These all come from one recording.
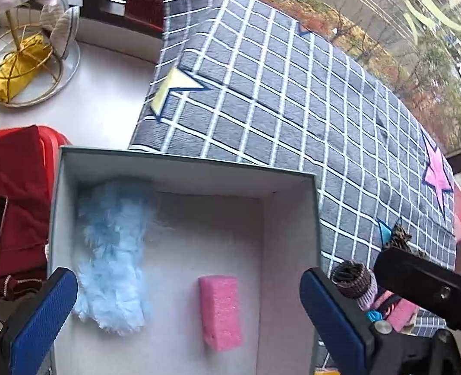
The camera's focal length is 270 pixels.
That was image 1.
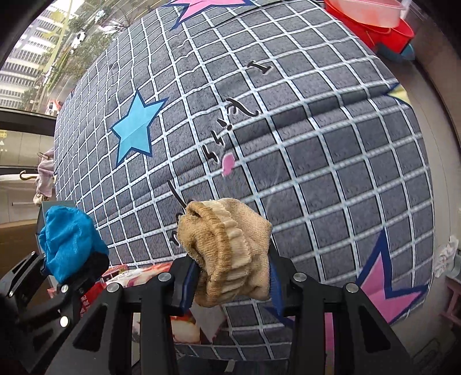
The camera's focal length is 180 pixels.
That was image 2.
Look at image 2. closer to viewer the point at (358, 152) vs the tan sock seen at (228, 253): The tan sock seen at (228, 253)
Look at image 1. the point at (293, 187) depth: 25 cm
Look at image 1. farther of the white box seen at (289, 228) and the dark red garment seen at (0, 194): The dark red garment
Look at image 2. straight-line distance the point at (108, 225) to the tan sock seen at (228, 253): 28 cm
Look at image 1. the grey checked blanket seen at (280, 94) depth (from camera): 36 cm
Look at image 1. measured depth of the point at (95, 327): 20 cm
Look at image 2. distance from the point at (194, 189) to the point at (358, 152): 19 cm
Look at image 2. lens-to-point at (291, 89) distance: 16 cm
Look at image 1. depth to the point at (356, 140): 41 cm
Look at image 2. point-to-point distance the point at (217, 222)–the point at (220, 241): 1 cm
